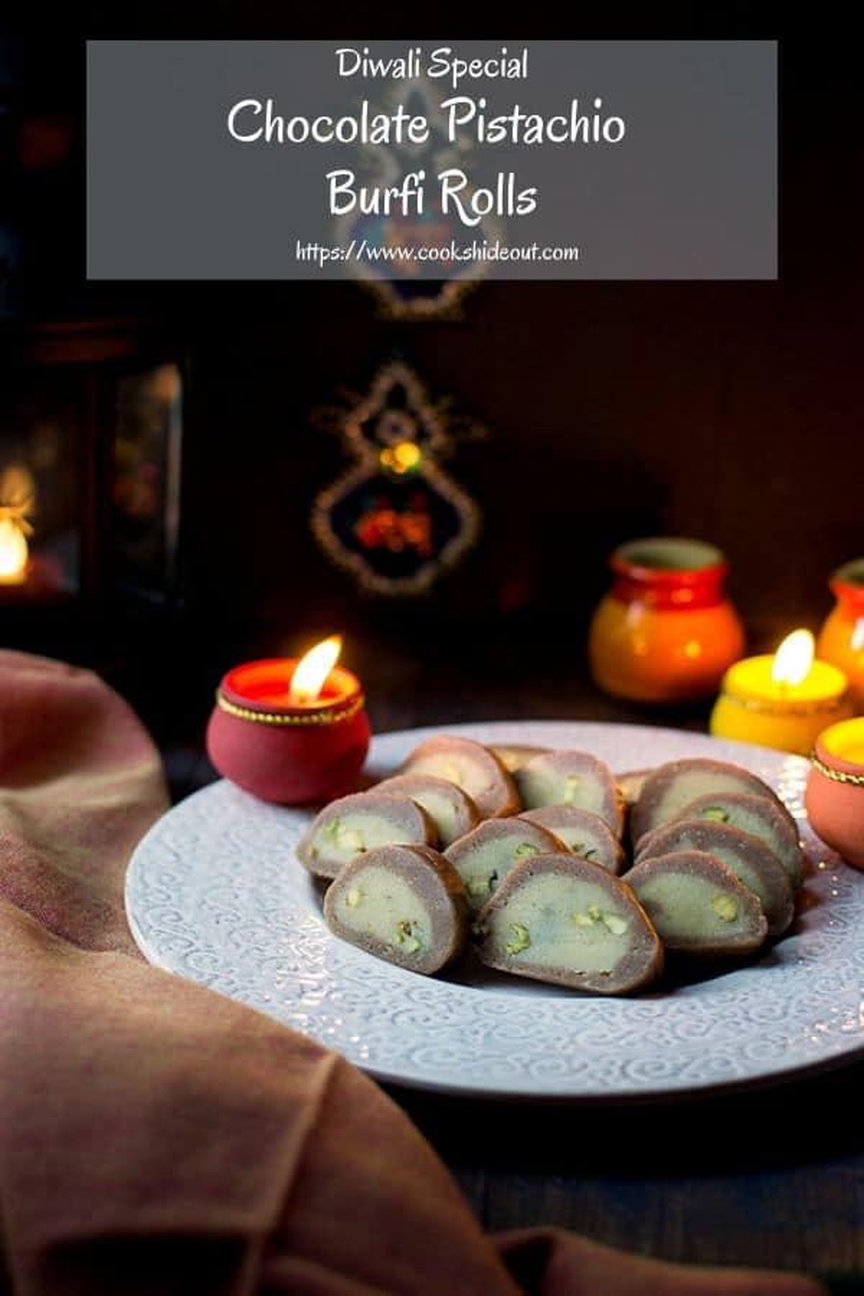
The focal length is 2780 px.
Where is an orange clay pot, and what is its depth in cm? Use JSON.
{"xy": [664, 622], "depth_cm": 100.0}
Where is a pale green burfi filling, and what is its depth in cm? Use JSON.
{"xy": [563, 925], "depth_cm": 74.6}
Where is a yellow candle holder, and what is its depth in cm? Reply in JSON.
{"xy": [779, 704], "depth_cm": 90.8}
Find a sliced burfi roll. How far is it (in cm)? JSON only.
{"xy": [569, 928], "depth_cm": 74.5}
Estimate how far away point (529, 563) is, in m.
1.089
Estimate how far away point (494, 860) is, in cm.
76.7
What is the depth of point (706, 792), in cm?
81.4
